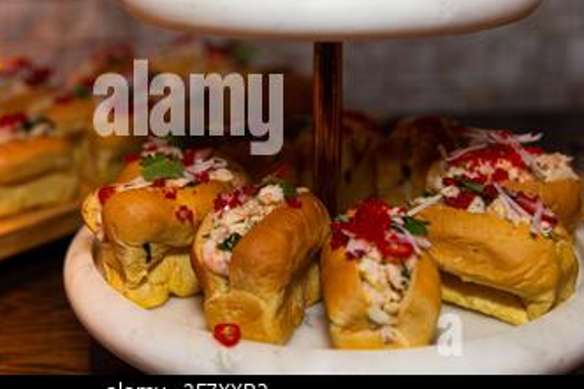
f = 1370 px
width (the bread roll @ x=153, y=224): 5 centimeters
distance from camera to the round white marble tier @ x=333, y=4: 56 centimeters
the small sandwich @ x=496, y=238 maximum length: 8 centimeters
sensor-to-bread roll @ x=153, y=224 distance: 66 centimeters
